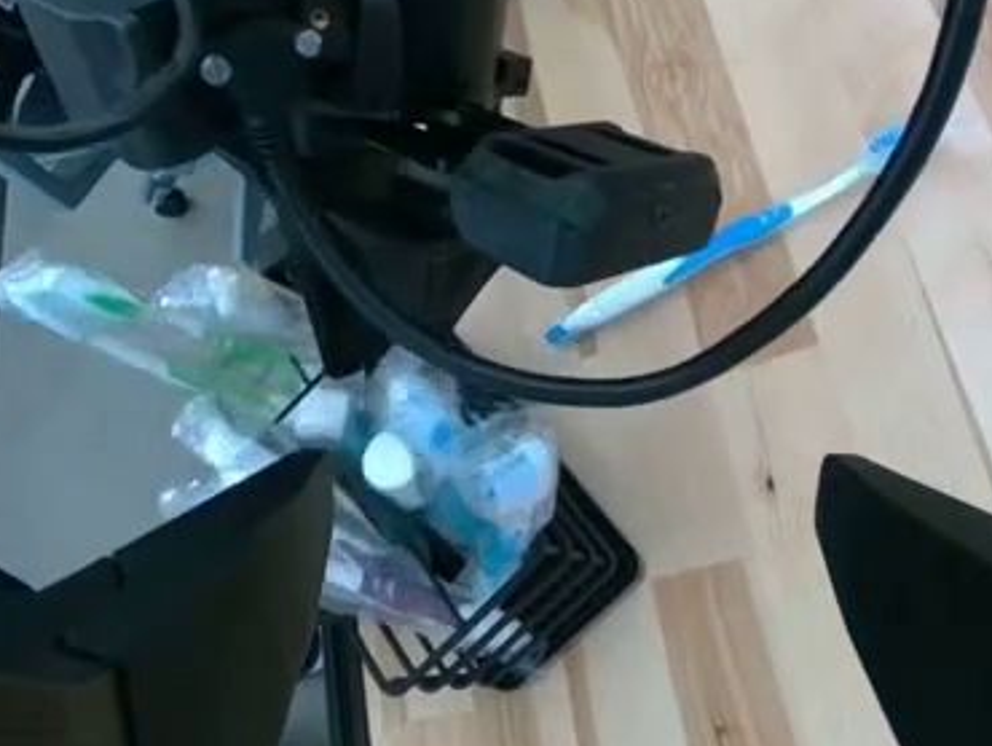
How far does the hand have to reach forward to get level with the toothbrush located at (765, 224) (cm)?
26.6
Is the toothbrush located at (765, 224) left or right of the gripper, and by how much (cm)?
10.3 to the right
